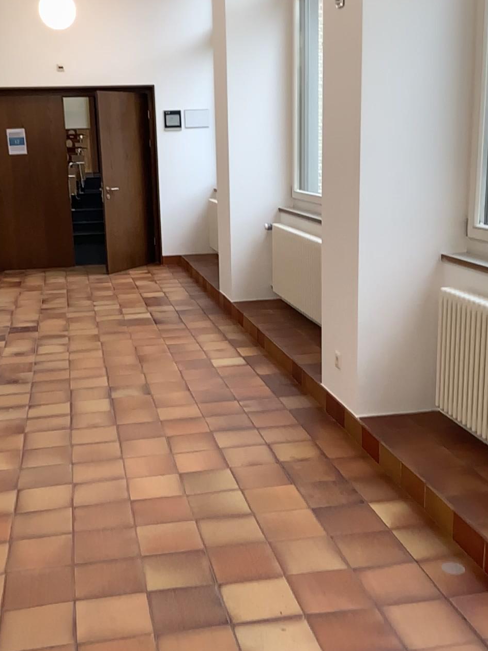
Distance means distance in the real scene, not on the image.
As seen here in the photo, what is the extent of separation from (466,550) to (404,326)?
1.39 meters

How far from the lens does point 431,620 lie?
2729 millimetres

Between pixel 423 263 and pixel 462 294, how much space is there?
0.45m

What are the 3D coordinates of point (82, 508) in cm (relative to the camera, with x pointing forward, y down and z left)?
(355, 79, 70)

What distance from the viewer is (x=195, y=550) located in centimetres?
318

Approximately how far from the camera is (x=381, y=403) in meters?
4.37

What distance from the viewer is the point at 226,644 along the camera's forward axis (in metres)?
2.60

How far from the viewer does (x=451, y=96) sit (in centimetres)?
402

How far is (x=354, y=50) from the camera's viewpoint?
3.99 metres

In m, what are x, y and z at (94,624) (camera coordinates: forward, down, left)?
(2.70, 0.98, 0.49)

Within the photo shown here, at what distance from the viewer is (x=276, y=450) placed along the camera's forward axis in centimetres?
423

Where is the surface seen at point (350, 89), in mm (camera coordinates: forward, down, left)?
(4057, -1155, -519)

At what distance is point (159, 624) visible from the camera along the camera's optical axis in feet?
8.86

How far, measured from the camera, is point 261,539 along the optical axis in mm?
3280
